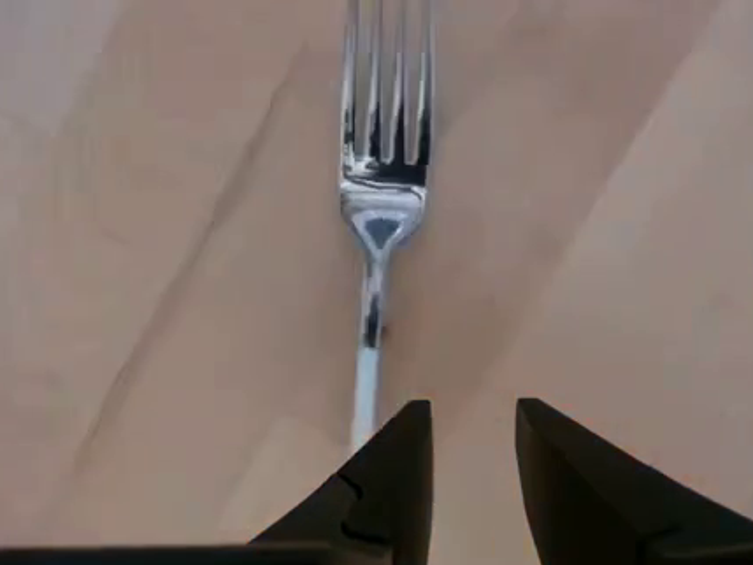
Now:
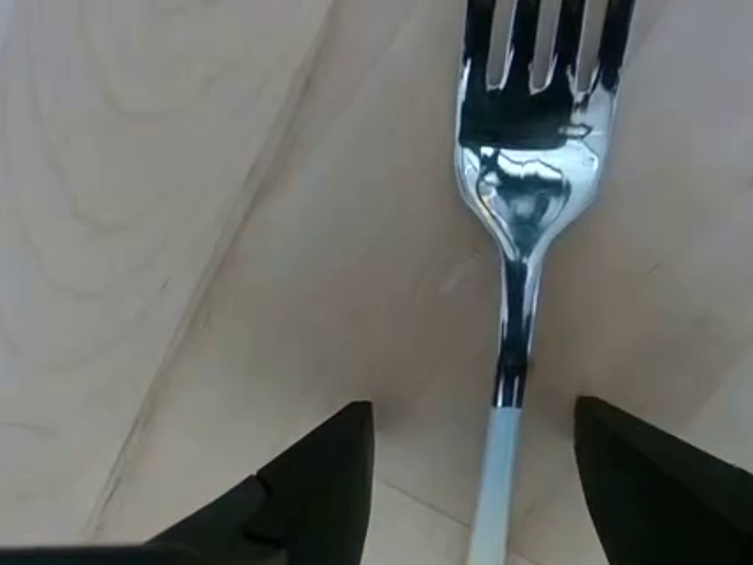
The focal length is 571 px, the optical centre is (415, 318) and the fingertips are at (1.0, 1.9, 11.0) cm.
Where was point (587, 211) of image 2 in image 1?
[417, 229]
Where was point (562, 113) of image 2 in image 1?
[399, 174]
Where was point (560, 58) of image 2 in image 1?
[397, 146]
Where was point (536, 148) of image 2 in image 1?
[385, 190]
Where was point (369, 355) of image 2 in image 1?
[282, 320]
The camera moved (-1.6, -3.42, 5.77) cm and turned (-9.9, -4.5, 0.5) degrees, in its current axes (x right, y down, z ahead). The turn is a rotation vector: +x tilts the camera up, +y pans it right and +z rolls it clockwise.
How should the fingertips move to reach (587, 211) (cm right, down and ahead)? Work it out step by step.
Match in image 1: (417, 229)
Lens distortion: small
With the camera's turn undone = (417, 229) rotated by (9.9, 4.5, -0.5) degrees = (462, 123)
Parallax in x = 462 - 587 = -125 px
Pixels from centre = 462 - 415 = 47 px
Depth = (focal length * move right - pixels from centre * move ahead) / parallax = (571 * (-1.6) - 47 * 5.77) / (-125) = (-913.6 - 271.19) / (-125) = -1184.79 / (-125) = 9.5 cm
Right of the camera = (x - centre x) * depth / focal length = (587 - 415) * 9.5 / 571 = 2.9 cm
Down from the camera = (y - centre y) * depth / focal length = (211 - 318) * 9.5 / 571 = -1.8 cm
Offset = (right, down, depth) - fingertips = (2.9, -1.8, 9.5) - (1.0, 1.9, 11.0) = (1.9, -3.7, -1.5) cm
Between the fingers? no
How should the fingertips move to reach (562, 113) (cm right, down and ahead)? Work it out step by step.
Match in image 1: (399, 174)
Lens distortion: small
With the camera's turn undone = (399, 174) rotated by (9.9, 4.5, -0.5) degrees = (443, 63)
Parallax in x = 443 - 562 = -119 px
Pixels from centre = 443 - 415 = 28 px
Depth = (focal length * move right - pixels from centre * move ahead) / parallax = (571 * (-1.6) - 28 * 5.77) / (-119) = (-913.6 - 161.56) / (-119) = -1075.16 / (-119) = 9.0 cm
Right of the camera = (x - centre x) * depth / focal length = (562 - 415) * 9.0 / 571 = 2.3 cm
Down from the camera = (y - centre y) * depth / focal length = (113 - 318) * 9.0 / 571 = -3.2 cm
Offset = (right, down, depth) - fingertips = (2.3, -3.2, 9.0) - (1.0, 1.9, 11.0) = (1.3, -5.1, -2.0) cm
Between the fingers? no
